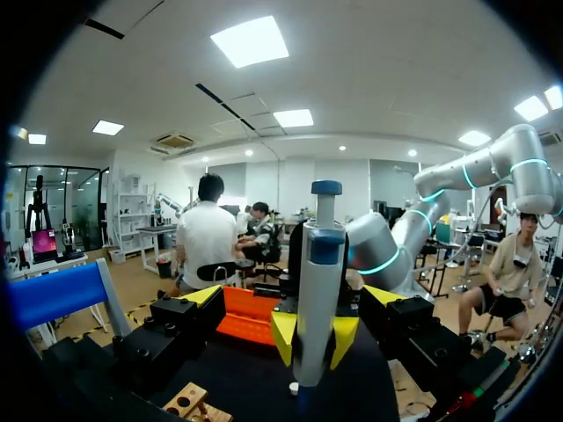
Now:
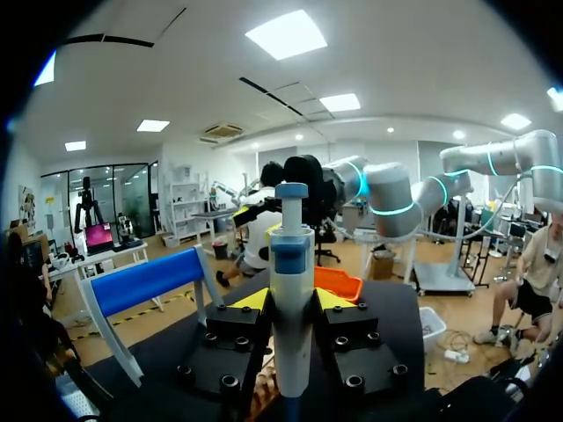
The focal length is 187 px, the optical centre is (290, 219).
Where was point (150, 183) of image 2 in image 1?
[100, 191]
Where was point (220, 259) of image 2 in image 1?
[163, 278]
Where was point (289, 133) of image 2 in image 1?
[240, 148]
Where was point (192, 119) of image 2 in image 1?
[145, 125]
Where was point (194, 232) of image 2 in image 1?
[139, 247]
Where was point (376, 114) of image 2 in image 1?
[328, 132]
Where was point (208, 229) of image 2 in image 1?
[152, 244]
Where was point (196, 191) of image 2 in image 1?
[143, 203]
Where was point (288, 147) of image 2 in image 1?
[238, 162]
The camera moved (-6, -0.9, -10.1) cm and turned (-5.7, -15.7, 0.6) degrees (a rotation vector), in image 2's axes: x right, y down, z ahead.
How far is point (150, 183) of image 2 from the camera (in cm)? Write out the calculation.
In image 1: (100, 191)
Lens distortion: too large to triangulate
Depth by eye ≈ 444.1 cm
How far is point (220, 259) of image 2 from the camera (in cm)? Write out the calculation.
In image 1: (163, 278)
Lens distortion: too large to triangulate
Depth by eye ≈ 301.8 cm
